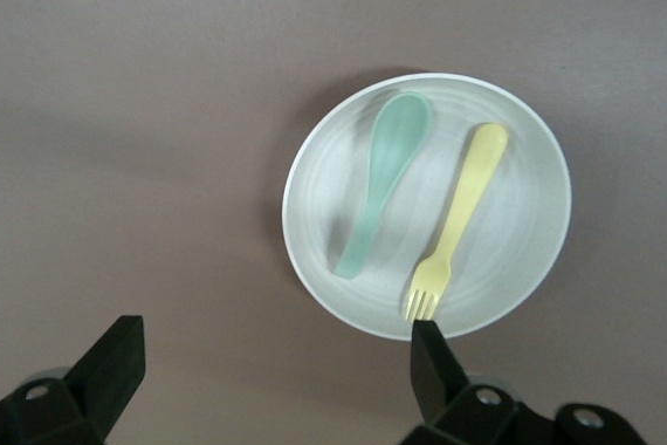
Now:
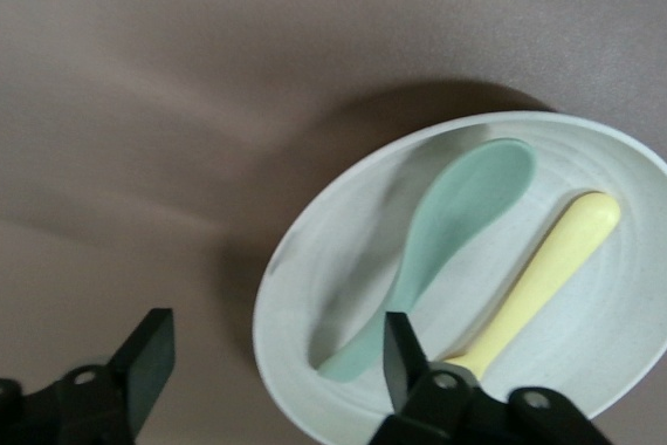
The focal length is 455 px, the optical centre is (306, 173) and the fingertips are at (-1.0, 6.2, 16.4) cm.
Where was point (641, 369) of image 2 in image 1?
[556, 244]
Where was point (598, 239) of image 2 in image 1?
[497, 154]
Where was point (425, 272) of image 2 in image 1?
[385, 189]
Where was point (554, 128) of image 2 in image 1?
[439, 83]
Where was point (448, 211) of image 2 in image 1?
[388, 146]
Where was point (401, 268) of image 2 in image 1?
[370, 190]
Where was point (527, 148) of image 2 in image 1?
[420, 97]
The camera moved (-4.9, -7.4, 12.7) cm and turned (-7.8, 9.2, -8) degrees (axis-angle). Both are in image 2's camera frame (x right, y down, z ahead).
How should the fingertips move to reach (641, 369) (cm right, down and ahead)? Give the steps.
Same point in image 1: (556, 244)
Lens distortion: small
Corrected for the turn = (556, 244) rotated by (7.8, -9.2, 8) degrees = (458, 205)
Disparity in x = 458 − 641 = -183 px
Pixels from centre = 458 − 306 = 152 px
Depth = (focal length × move right − pixels from centre × move ahead) / disparity = (455 × (-4.9) − 152 × 12.7) / (-183) = (-2229.5 − 1930.4) / (-183) = -4159.9 / (-183) = 22.7 cm
Right of the camera ≈ 16.9 cm
Down from the camera ≈ 9.9 cm
Offset = (right, down, depth) − fingertips = (16.9, 9.9, 22.7) − (-1.0, 6.2, 16.4) = (17.9, 3.7, 6.3) cm
Between the fingers? no
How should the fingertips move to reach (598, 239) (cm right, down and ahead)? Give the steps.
Same point in image 1: (497, 154)
Lens distortion: small
Corrected for the turn = (497, 154) rotated by (7.8, -9.2, 8) degrees = (422, 115)
Disparity in x = 422 − 598 = -176 px
Pixels from centre = 422 − 306 = 116 px
Depth = (focal length × move right − pixels from centre × move ahead) / disparity = (455 × (-4.9) − 116 × 12.7) / (-176) = (-2229.5 − 1473.2) / (-176) = -3702.7 / (-176) = 21.0 cm
Right of the camera = (x − centre x) × depth / focal length = (598 − 306) × 21.0 / 455 = 13.5 cm
Down from the camera = (y − centre y) × depth / focal length = (239 − 173) × 21.0 / 455 = 3.0 cm
Offset = (right, down, depth) − fingertips = (13.5, 3.0, 21.0) − (-1.0, 6.2, 16.4) = (14.5, -3.2, 4.6) cm
Between the fingers? no
